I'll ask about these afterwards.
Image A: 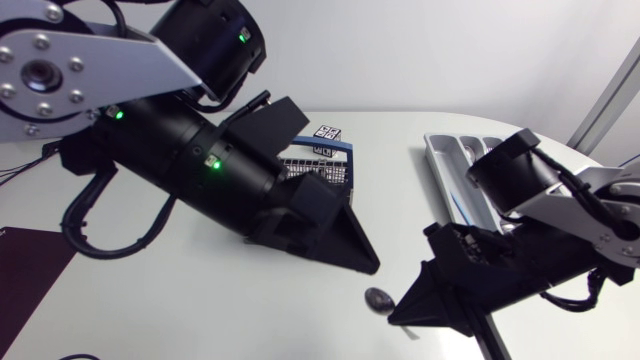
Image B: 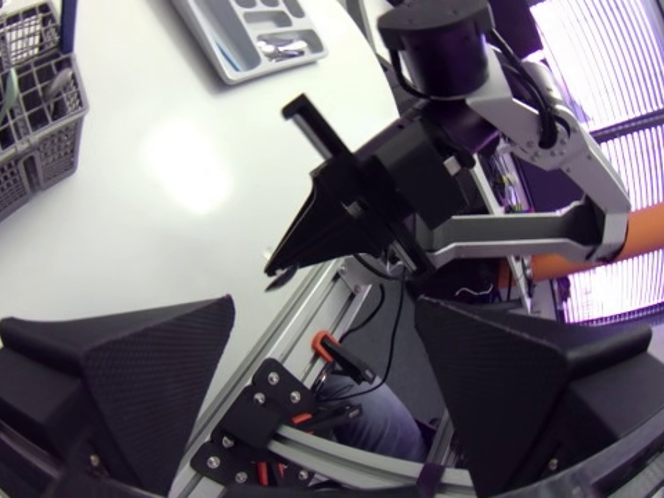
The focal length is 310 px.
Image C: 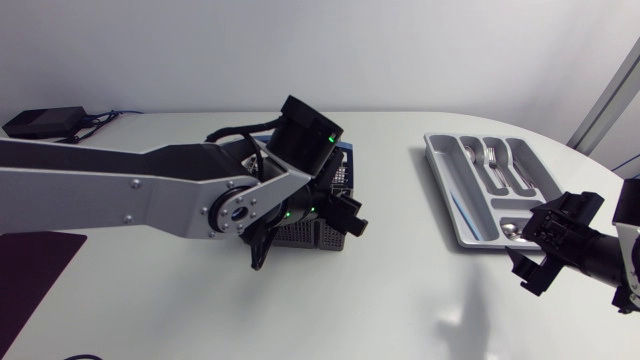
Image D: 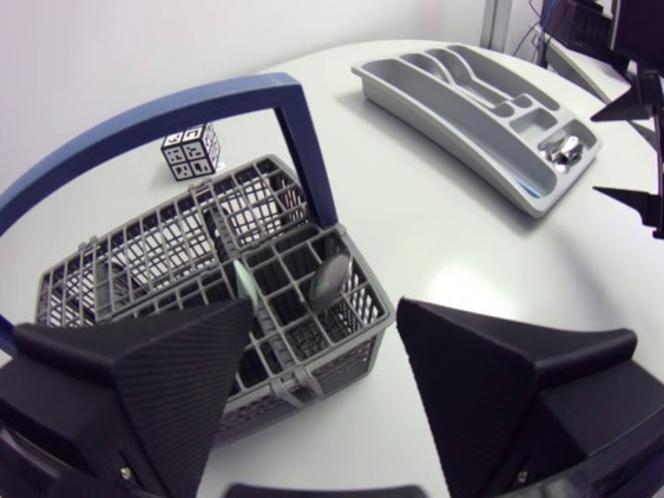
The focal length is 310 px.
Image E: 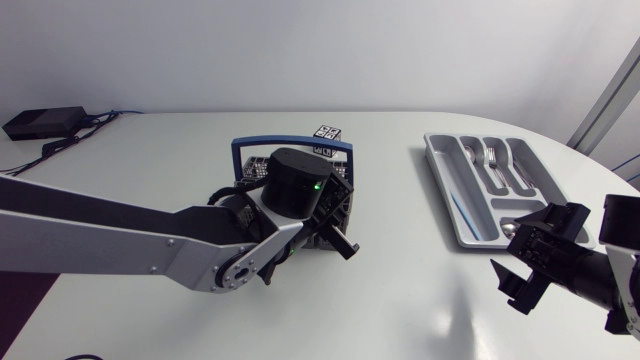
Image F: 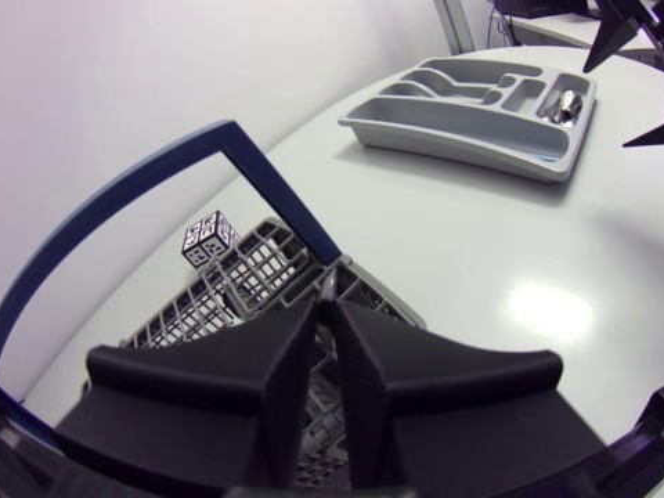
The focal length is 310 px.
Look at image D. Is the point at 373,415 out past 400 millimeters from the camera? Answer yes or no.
no
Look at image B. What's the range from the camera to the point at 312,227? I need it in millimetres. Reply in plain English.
Roughly 204 millimeters from the viewpoint.
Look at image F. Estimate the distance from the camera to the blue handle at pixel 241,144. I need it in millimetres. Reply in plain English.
Maybe 103 millimeters.
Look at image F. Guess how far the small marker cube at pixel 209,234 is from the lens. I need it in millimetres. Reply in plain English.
Around 380 millimeters.
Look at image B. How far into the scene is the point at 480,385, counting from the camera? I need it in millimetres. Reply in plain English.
Roughly 68 millimeters.
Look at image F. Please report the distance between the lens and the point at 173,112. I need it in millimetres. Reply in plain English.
That's 526 millimeters.
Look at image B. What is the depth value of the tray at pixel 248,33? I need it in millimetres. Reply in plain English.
Close to 389 millimeters.
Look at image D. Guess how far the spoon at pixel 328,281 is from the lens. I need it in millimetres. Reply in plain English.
Its depth is about 139 millimeters.
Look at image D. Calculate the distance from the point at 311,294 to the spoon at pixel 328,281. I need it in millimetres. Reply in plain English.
I'd say 10 millimeters.
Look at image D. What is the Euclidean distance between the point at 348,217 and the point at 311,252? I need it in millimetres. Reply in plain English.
It's about 174 millimeters.
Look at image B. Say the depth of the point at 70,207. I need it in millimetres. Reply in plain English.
It's about 233 millimeters away.
